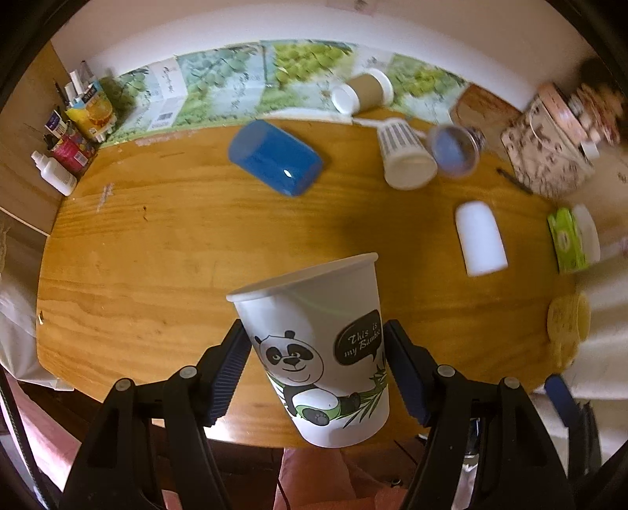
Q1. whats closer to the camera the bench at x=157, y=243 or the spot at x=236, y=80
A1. The bench at x=157, y=243.

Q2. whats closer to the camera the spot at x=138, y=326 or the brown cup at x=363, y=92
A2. The spot at x=138, y=326.

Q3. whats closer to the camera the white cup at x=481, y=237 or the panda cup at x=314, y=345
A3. The panda cup.

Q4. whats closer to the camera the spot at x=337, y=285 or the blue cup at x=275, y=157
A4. The spot at x=337, y=285.

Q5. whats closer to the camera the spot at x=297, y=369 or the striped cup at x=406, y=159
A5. The spot at x=297, y=369.

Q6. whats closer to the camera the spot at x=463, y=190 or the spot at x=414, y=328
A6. The spot at x=414, y=328.

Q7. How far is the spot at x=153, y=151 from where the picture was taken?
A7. 30.0 centimetres.

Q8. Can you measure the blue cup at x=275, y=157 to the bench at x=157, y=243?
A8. 18.6 centimetres.

